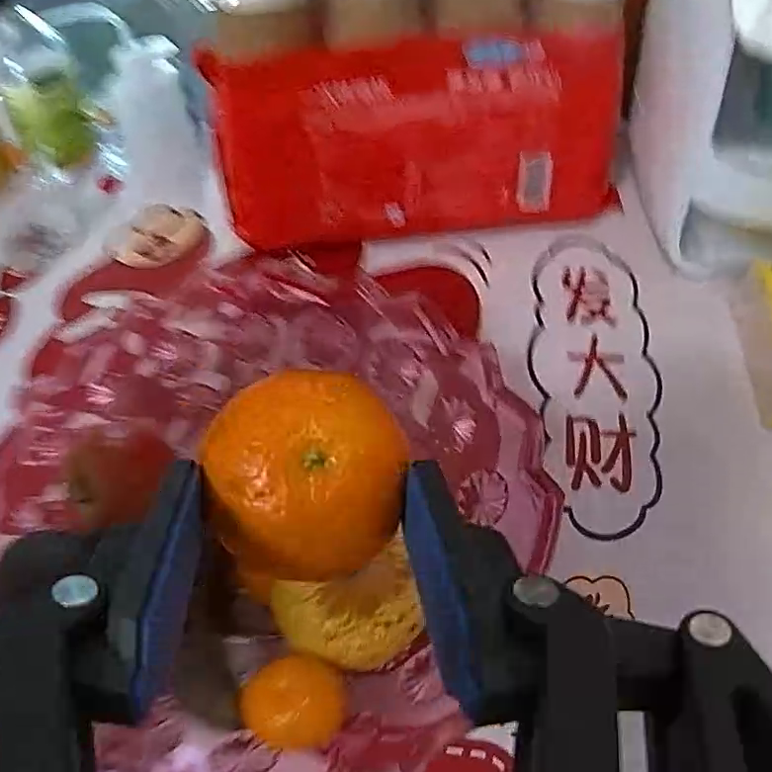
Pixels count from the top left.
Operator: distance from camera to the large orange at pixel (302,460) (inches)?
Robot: 4.3 inches.
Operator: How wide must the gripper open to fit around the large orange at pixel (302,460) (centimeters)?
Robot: 3.9 centimeters.
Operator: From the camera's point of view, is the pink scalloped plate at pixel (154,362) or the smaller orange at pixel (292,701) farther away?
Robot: The pink scalloped plate.
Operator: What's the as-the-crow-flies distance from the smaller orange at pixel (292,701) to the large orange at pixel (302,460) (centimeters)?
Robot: 14.0 centimeters.
